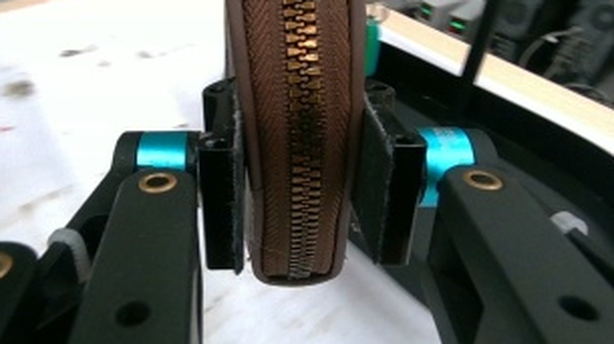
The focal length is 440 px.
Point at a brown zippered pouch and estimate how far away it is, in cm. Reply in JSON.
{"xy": [296, 13], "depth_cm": 9.0}
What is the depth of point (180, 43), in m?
0.431
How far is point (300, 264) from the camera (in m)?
0.110
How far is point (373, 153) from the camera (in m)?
0.093
